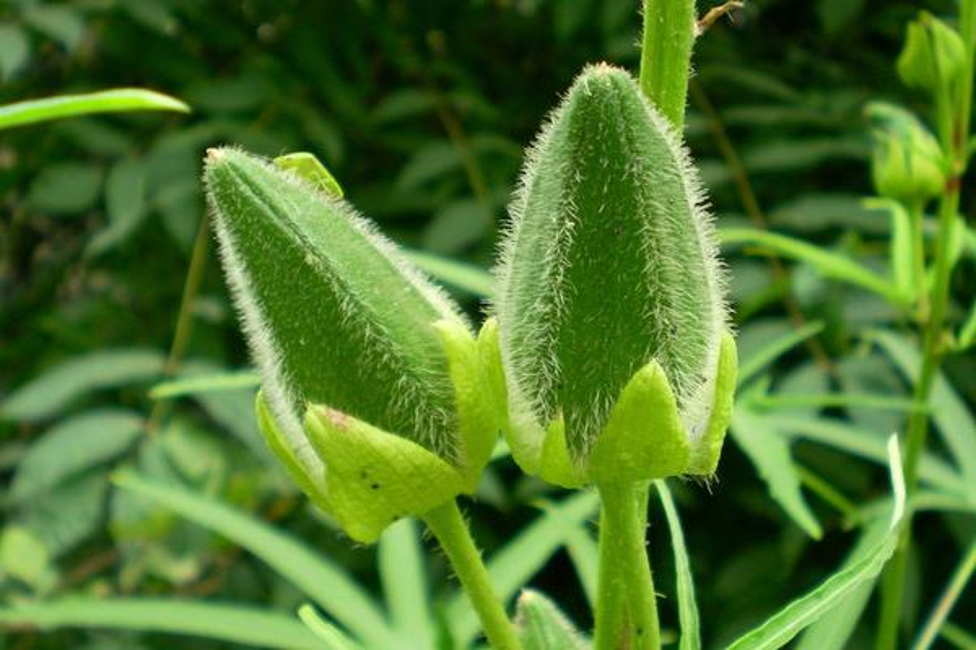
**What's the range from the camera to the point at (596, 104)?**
23 cm

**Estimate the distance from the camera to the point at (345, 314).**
24 cm

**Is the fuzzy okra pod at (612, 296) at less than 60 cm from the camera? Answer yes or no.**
yes

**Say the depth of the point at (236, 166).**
24 cm

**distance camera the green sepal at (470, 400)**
24 cm

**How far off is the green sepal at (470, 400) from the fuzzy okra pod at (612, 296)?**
2 cm

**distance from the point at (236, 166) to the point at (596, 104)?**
5 cm

